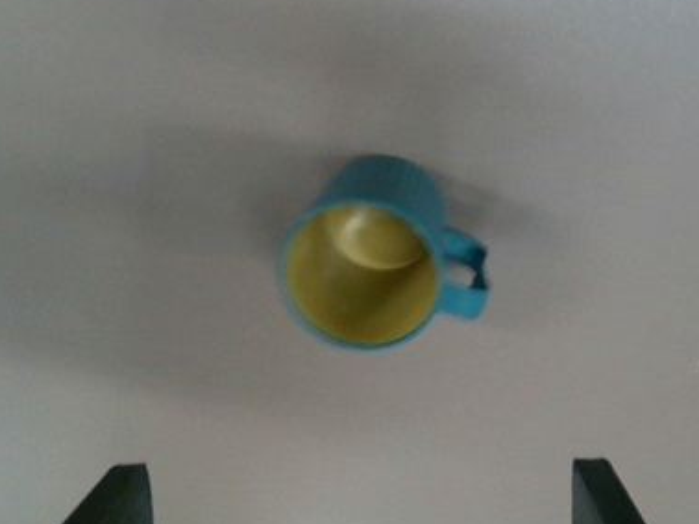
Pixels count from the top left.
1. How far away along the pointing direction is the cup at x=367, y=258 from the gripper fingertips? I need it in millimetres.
281 millimetres
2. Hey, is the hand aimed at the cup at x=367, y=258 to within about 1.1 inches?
yes
